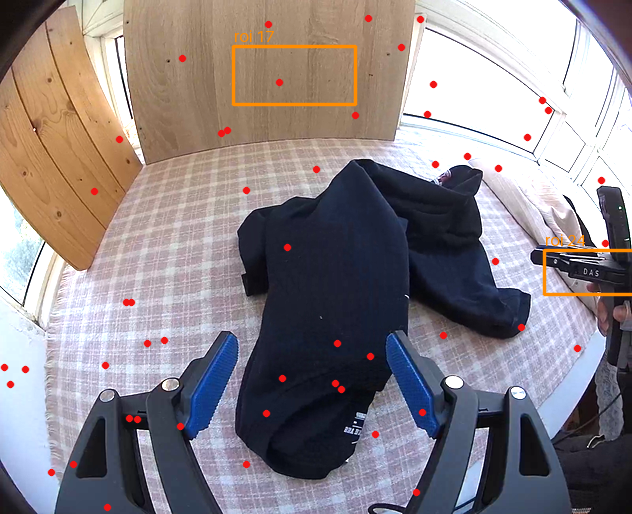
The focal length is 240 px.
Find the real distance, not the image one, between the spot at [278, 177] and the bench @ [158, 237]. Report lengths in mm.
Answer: The estimated distance from the bench @ [158, 237] to the spot at [278, 177] is 200 mm.
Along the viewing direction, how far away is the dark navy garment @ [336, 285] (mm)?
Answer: The distance between the camera and the dark navy garment @ [336, 285] comes out to 186 mm.
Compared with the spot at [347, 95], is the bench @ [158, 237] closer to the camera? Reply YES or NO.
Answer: YES
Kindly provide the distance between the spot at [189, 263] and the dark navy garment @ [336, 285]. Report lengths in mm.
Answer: A straight line from the spot at [189, 263] to the dark navy garment @ [336, 285] would be 182 mm long.
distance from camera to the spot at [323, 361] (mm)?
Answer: The spot at [323, 361] has a depth from the camera of 163 mm.
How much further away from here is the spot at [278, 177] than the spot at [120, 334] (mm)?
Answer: Compared with the spot at [120, 334], the spot at [278, 177] is farther from the lens by 154 mm.
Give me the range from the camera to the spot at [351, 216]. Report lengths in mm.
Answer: Seen from the camera, the spot at [351, 216] lies at a depth of 211 mm.
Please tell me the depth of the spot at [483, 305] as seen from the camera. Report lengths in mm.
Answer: The camera sees the spot at [483, 305] at a depth of 223 mm.
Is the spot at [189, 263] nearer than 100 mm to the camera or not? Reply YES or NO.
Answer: NO
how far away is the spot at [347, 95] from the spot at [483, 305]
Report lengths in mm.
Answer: The direct distance between the spot at [483, 305] and the spot at [347, 95] works out to 427 mm.
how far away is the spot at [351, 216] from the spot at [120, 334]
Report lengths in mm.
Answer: Between the spot at [120, 334] and the spot at [351, 216], the distance is 280 mm.
